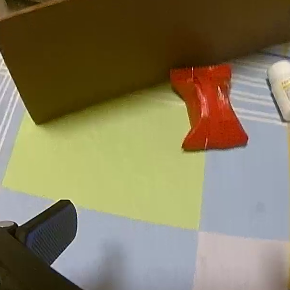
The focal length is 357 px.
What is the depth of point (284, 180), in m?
0.271
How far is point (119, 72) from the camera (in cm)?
25.3
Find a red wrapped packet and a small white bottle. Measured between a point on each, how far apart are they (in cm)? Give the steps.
Red wrapped packet: at (209, 108), depth ≈ 26.1 cm
Small white bottle: at (288, 93), depth ≈ 28.5 cm
Difference in the image plane ≈ 6.8 cm
Depth difference = 28.5 - 26.1 = 2.4 cm
Straight-line distance = √(difference in the image plane² + depth difference²) = √(6.8² + 2.4²) = 7.2 cm
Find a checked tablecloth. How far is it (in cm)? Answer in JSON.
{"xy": [110, 178], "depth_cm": 25.2}
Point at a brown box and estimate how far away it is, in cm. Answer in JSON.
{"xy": [177, 39], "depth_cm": 25.1}
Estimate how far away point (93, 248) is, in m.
0.224
